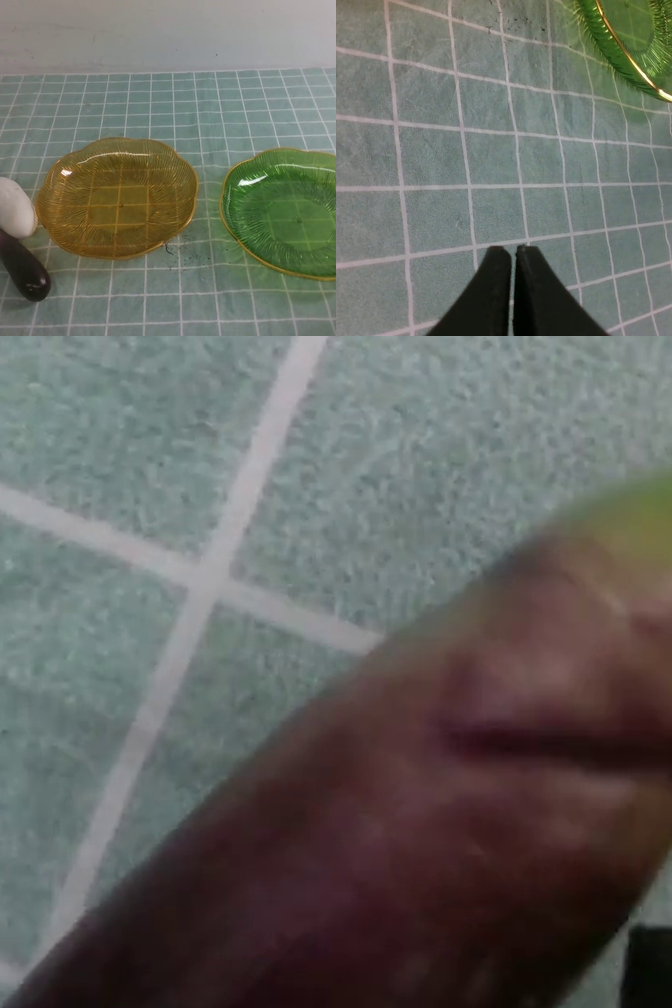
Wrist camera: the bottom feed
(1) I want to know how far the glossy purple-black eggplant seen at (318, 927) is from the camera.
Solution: Somewhere near 108 mm.
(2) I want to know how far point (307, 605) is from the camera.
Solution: Somewhere near 140 mm.
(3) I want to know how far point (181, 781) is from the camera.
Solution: Somewhere near 146 mm.
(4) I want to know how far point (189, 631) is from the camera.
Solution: Somewhere near 140 mm.
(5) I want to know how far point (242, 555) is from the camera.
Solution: Somewhere near 138 mm.
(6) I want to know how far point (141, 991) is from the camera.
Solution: Somewhere near 111 mm.
